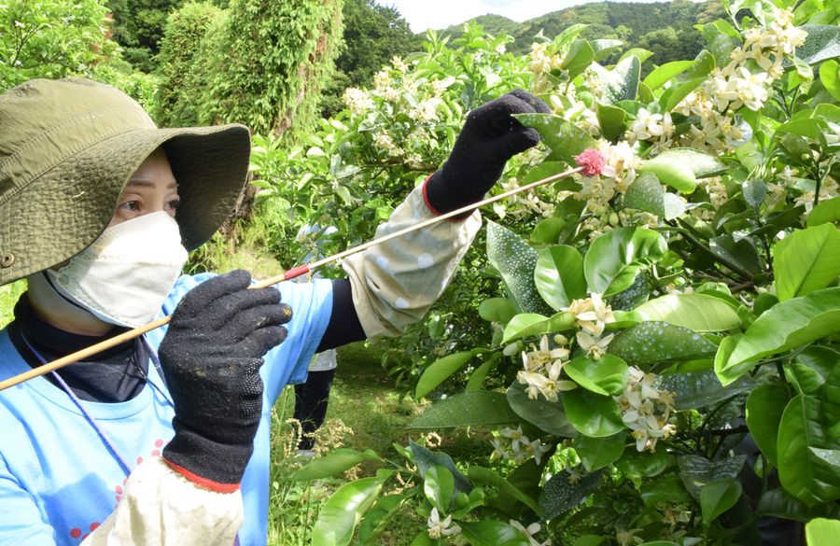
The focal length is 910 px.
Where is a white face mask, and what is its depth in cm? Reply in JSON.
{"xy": [124, 271], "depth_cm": 87.8}
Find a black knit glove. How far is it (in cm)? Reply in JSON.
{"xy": [219, 376], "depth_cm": 76.1}
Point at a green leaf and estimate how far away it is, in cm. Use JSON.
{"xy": [467, 412], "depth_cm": 81.5}
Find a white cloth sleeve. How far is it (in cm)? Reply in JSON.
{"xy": [406, 267], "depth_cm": 97.4}
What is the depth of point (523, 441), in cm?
82.7
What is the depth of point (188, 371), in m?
0.76
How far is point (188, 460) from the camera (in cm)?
75.7
